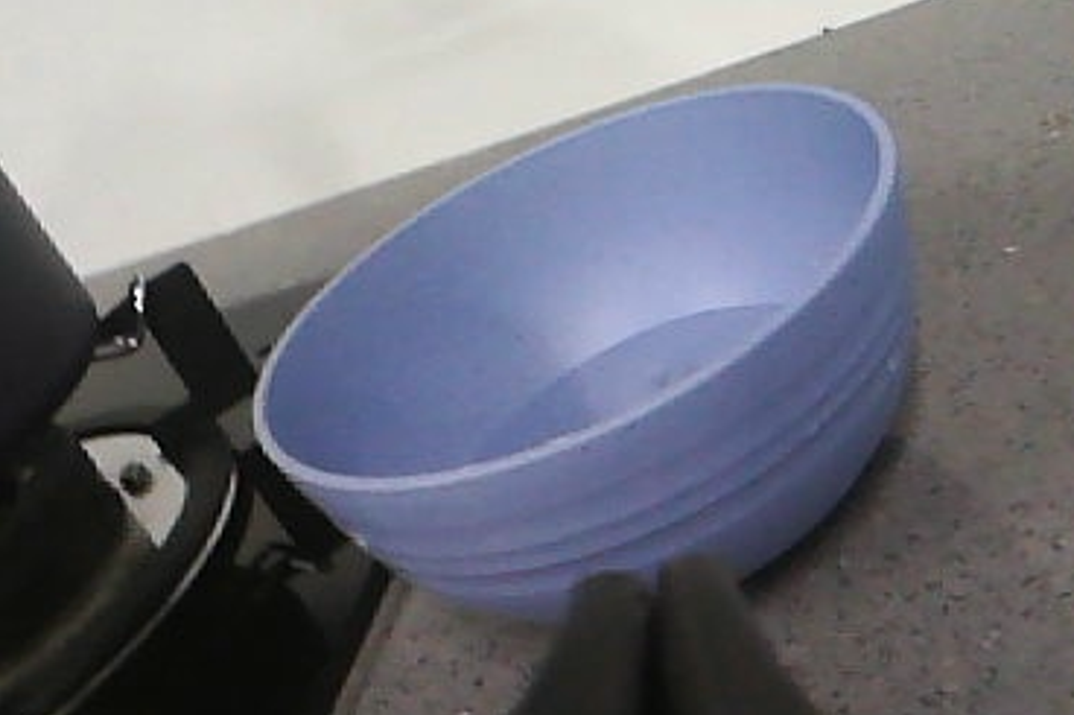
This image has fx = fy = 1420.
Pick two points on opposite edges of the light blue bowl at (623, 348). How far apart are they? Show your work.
Physical span ≈ 13.5 cm
Edges: (258, 436), (910, 290)
Span in pixels = √((910 − 258)² + (436 − 290)²) = 668 px
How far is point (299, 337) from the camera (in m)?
0.34
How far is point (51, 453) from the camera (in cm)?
40.4
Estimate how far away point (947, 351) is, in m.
0.36
